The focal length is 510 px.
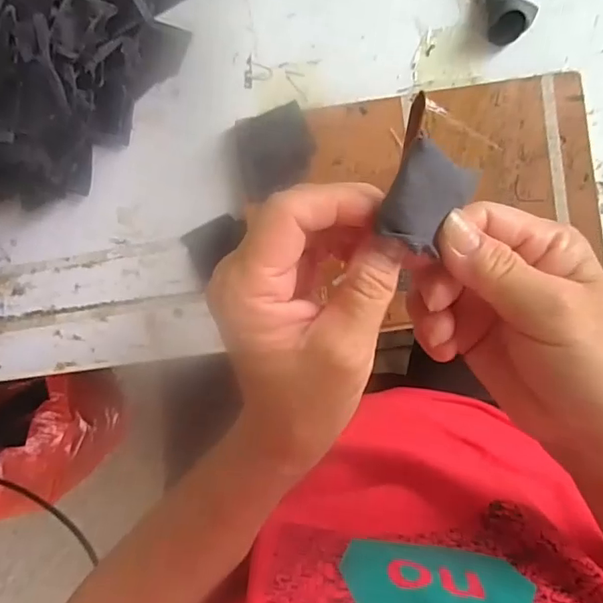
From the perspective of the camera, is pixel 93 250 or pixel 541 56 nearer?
pixel 541 56

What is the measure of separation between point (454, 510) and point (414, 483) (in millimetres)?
28

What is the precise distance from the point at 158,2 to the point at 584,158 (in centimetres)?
36.2

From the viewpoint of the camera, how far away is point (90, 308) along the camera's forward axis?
441mm

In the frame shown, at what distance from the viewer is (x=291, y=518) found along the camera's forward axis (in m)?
0.293

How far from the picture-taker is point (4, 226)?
44.3 centimetres

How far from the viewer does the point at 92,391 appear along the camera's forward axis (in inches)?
45.16

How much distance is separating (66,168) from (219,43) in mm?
161

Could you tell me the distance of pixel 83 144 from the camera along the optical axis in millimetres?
407

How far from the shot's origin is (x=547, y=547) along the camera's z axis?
0.244 meters

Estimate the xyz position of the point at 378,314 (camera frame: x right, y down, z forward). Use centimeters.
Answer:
(2.8, 0.4, 18.0)

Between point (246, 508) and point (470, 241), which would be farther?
point (246, 508)

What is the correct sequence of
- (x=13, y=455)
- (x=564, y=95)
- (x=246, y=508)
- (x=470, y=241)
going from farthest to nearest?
(x=13, y=455) → (x=564, y=95) → (x=246, y=508) → (x=470, y=241)

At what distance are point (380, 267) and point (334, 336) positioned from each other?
0.030 meters

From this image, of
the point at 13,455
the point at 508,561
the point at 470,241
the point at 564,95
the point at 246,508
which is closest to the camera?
the point at 470,241

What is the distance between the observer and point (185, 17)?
0.413 meters

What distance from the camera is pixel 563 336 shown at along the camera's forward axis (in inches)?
7.05

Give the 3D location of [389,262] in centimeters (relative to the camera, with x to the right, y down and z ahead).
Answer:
(3.2, -1.4, 18.1)

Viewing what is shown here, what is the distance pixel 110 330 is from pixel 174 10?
271 millimetres

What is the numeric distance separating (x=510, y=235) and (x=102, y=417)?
1.143 metres

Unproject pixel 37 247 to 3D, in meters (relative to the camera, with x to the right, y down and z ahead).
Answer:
(-0.223, -0.047, 0.444)

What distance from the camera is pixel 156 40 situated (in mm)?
411
